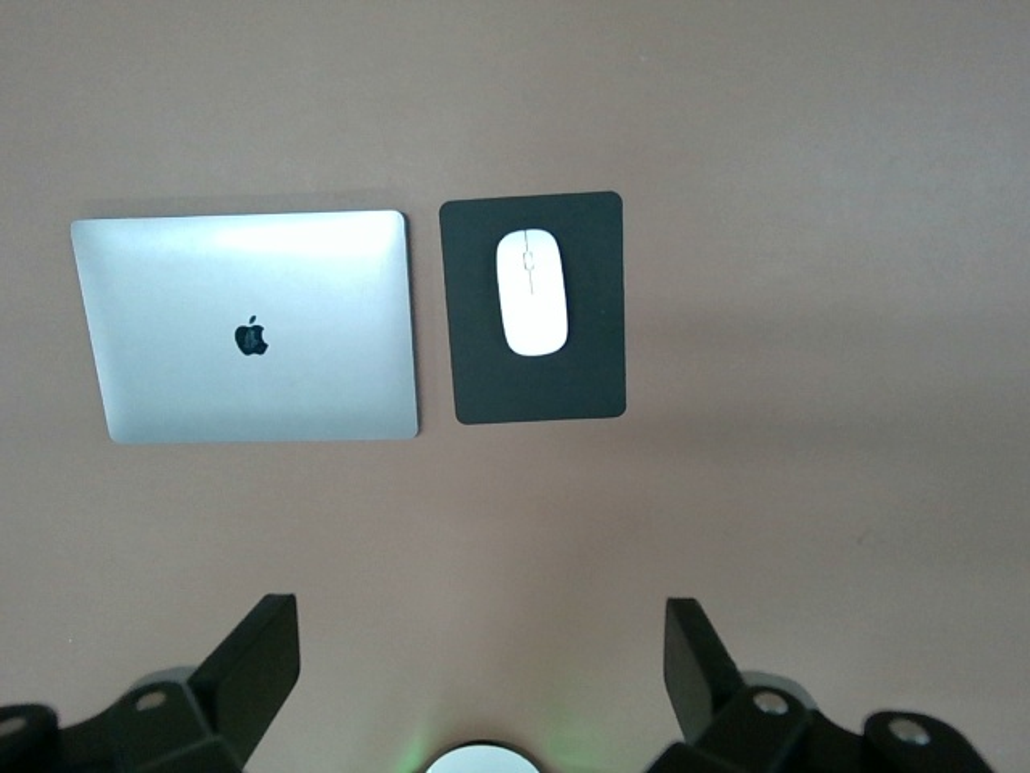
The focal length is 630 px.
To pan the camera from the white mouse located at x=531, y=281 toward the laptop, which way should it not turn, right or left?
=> right
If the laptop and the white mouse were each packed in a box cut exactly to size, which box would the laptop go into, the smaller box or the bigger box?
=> the bigger box
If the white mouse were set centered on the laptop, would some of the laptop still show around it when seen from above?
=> yes
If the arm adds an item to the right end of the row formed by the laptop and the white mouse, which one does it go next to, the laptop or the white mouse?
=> the white mouse
